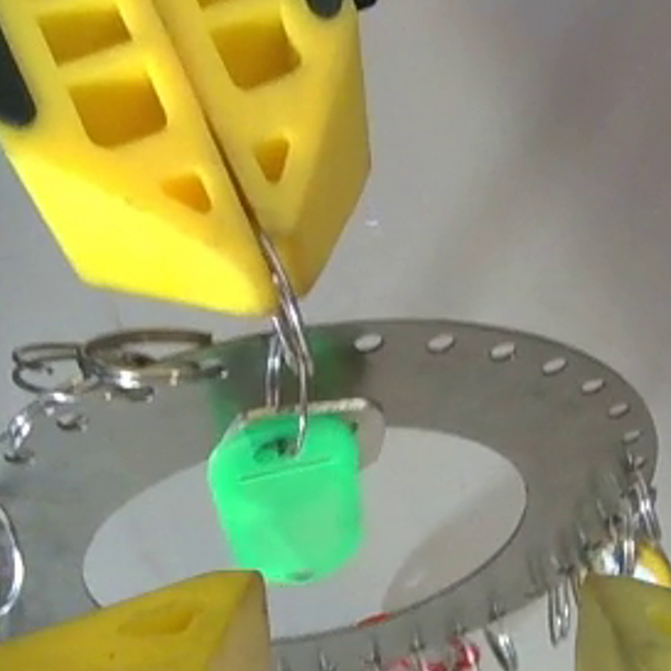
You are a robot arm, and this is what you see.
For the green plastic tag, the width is 0.8 inches.
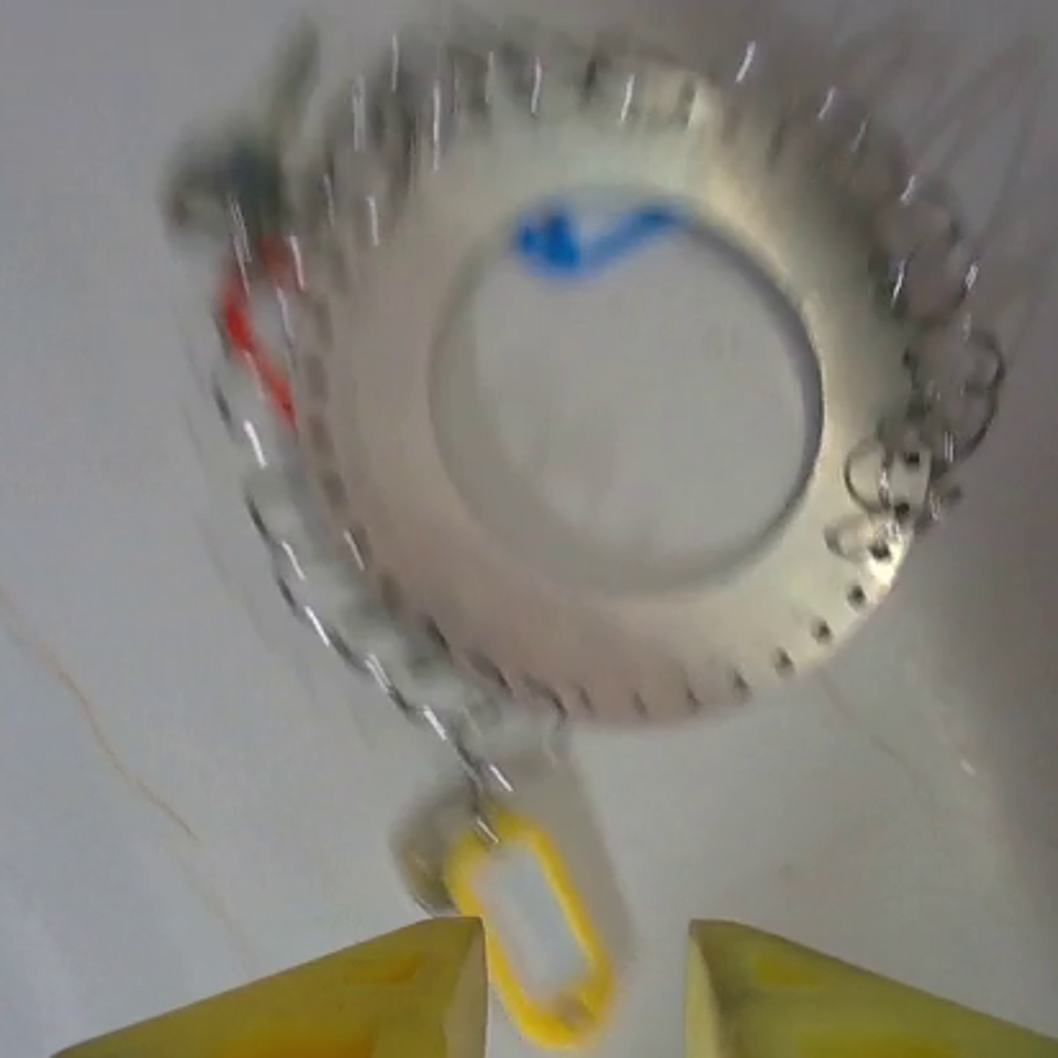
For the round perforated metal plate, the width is 5.3 inches.
